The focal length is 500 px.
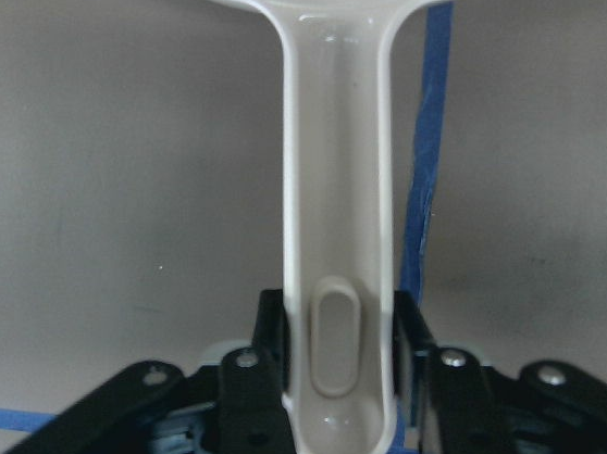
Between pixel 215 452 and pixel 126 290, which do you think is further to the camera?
pixel 126 290

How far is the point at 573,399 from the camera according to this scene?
9.8 centimetres

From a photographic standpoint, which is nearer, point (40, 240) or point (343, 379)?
point (343, 379)

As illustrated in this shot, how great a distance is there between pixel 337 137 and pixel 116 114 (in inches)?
4.08

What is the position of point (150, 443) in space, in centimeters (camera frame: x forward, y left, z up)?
(9.9, 3.0, -4.3)

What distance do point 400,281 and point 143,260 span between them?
0.11 metres

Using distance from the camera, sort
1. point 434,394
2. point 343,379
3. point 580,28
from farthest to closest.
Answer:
point 580,28 > point 343,379 > point 434,394

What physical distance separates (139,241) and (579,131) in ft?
0.62

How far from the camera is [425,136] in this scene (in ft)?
0.68

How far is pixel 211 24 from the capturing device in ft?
0.69

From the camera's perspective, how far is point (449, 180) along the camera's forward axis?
0.21 meters

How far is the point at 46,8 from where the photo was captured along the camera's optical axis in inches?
8.33

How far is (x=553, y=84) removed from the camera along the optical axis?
0.21 metres

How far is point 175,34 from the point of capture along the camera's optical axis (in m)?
0.21

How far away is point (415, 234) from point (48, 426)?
0.16 meters

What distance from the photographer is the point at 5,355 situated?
0.22 meters

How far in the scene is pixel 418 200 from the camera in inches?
8.26

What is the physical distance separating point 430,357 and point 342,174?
2.90 inches

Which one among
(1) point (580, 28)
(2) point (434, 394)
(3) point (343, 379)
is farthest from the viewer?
(1) point (580, 28)

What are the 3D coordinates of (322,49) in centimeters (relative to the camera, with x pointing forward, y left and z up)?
(16.8, -0.6, 6.0)

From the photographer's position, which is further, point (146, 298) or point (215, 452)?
point (146, 298)

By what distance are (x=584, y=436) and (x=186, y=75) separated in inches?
7.32

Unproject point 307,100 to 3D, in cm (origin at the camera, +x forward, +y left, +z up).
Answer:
(16.5, -0.1, 4.2)
